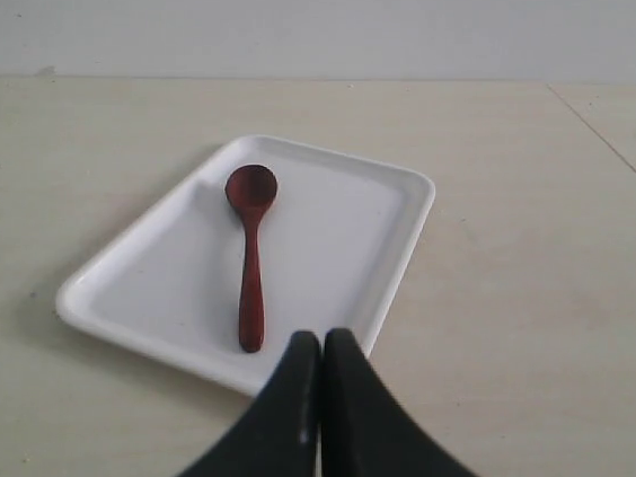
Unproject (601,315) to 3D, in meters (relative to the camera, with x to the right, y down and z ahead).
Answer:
(0.190, 0.051, 0.374)

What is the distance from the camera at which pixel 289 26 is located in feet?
2.014

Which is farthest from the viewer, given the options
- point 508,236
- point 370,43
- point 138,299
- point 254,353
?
point 370,43

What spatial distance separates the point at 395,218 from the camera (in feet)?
1.479

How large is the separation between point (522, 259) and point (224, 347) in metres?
0.229

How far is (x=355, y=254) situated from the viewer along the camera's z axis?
41.2 cm

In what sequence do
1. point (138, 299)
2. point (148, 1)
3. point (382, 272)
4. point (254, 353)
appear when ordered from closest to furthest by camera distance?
point (254, 353), point (138, 299), point (382, 272), point (148, 1)

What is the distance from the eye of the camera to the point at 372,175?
49.4cm

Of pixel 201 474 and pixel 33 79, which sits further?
pixel 33 79

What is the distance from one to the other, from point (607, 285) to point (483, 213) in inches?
4.27

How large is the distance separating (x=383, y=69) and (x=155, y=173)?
0.313 metres

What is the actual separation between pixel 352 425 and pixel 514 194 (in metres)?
0.445

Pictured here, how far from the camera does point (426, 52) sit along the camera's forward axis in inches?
25.43

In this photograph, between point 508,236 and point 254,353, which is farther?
point 508,236

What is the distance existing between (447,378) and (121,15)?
0.505 m

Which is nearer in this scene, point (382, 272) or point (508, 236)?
point (382, 272)

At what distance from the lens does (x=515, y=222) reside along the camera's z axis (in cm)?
45.4

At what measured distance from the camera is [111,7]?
588mm

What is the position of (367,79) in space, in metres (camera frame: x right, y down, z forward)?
(0.059, -0.191, 0.663)

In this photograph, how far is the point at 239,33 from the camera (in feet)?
2.017

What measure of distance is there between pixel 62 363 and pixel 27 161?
0.238 meters

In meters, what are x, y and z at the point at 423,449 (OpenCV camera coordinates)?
(0.014, 0.028, 0.075)

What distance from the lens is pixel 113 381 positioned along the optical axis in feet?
1.046
